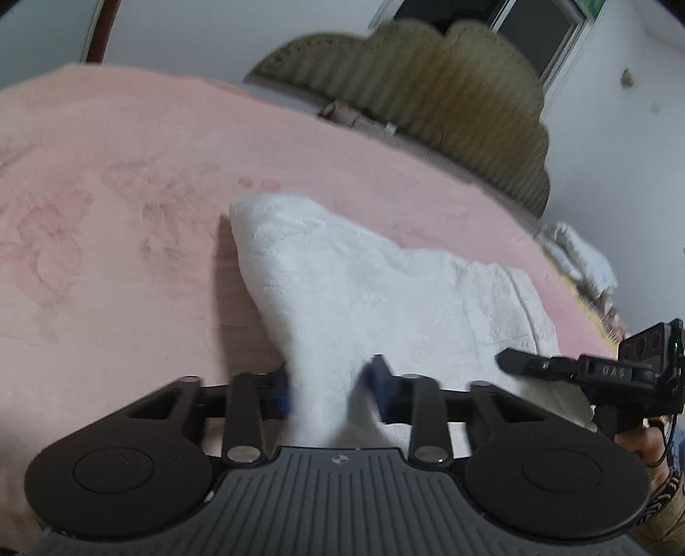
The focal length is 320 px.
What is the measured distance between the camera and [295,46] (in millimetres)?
1051

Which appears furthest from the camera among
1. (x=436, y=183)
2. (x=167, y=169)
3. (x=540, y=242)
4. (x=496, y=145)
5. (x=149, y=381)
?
(x=496, y=145)

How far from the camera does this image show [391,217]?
380mm

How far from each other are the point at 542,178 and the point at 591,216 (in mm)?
472

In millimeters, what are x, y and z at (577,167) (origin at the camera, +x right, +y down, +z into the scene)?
(1804, -916, 1793)

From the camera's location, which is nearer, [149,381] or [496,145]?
[149,381]

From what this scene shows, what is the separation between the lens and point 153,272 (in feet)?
0.500

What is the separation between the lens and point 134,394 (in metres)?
0.103

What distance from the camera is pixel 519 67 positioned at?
1237 mm

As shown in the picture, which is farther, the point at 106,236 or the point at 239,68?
the point at 239,68

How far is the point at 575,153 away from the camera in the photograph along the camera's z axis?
170.5 centimetres

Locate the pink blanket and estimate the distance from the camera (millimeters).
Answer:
[129,180], 193 millimeters

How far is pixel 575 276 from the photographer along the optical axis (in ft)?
2.821

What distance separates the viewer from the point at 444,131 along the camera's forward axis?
145.0 centimetres

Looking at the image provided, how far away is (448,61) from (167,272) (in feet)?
5.284

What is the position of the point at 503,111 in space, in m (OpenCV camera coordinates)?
(0.907, -0.982, 1.405)

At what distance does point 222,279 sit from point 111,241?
7.3 centimetres

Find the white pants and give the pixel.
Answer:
(385, 295)

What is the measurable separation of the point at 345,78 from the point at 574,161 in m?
1.804
